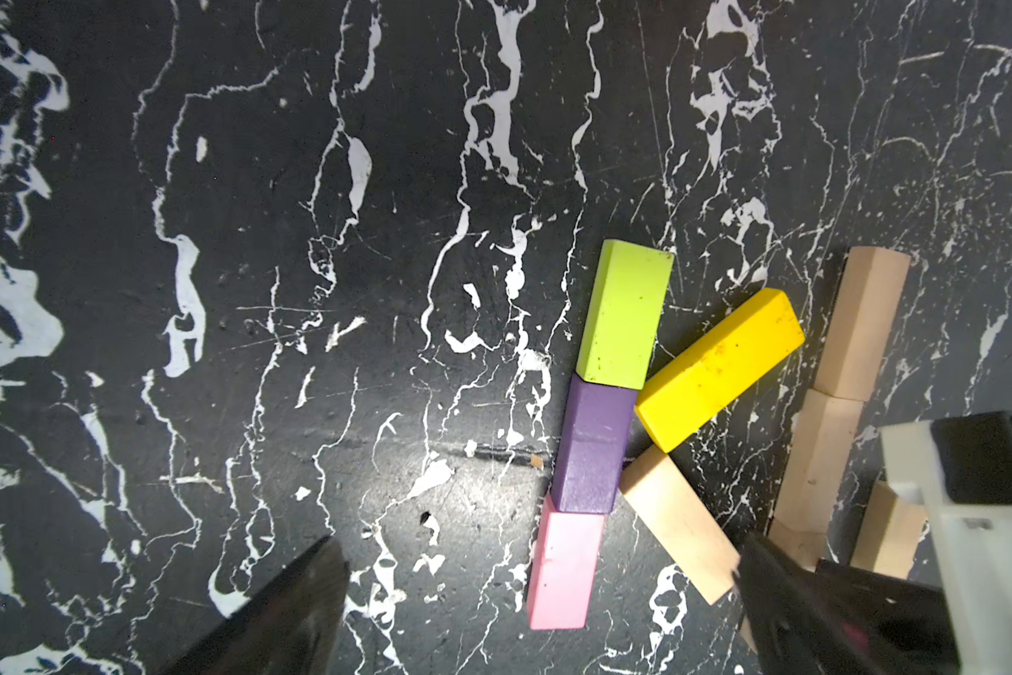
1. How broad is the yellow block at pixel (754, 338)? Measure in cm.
3.3
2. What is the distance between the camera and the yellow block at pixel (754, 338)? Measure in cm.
19.8
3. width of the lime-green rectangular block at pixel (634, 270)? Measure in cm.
3.2
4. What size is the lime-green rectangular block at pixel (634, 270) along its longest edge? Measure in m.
0.060
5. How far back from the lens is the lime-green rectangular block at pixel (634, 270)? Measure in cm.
17.8
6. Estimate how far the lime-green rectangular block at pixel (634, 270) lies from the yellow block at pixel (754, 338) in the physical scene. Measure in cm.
7.2
